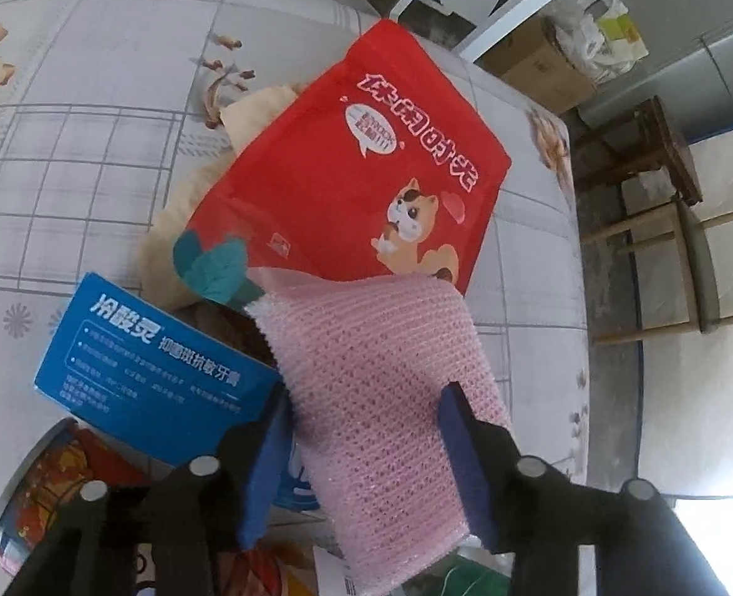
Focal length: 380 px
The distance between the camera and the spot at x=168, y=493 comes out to 64 mm.
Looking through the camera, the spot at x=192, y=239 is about 118 mm away.
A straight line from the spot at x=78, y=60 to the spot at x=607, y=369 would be 1459 mm long.
